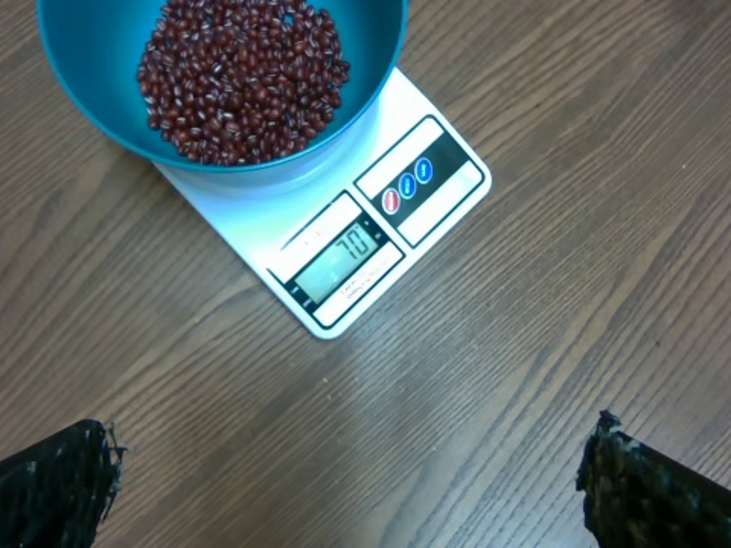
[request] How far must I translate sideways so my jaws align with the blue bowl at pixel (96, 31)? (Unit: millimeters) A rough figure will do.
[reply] 131 mm to the left
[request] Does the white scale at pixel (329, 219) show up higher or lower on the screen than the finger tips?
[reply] higher
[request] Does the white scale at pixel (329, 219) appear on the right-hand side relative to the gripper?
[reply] no
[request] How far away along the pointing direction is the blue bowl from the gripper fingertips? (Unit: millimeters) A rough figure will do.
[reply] 209 mm
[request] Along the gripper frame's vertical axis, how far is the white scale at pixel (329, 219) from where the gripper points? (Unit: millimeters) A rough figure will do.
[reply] 29 mm down
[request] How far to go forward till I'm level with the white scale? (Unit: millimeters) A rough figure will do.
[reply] 212 mm
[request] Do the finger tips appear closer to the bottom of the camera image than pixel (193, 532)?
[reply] no
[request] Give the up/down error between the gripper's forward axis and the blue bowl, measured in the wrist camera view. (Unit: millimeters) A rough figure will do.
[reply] 74 mm up
